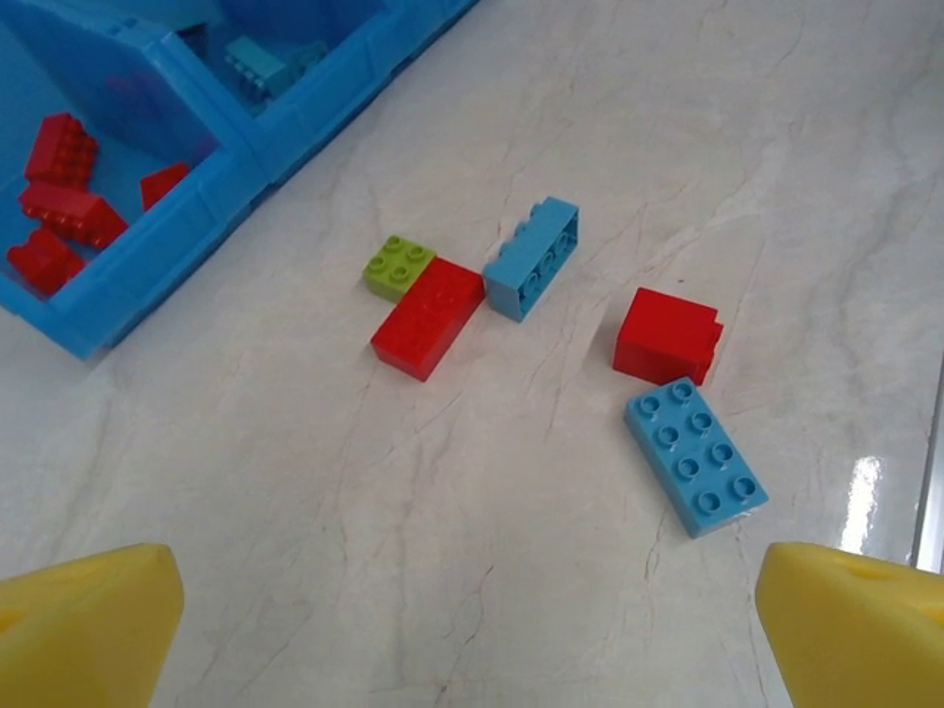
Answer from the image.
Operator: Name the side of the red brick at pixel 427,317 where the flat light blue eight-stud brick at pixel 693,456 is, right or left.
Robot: right
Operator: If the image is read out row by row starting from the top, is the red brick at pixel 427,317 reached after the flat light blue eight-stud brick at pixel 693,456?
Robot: no
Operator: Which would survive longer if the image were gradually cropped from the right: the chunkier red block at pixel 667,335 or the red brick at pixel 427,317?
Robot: the red brick
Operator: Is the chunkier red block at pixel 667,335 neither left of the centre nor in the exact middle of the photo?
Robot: yes
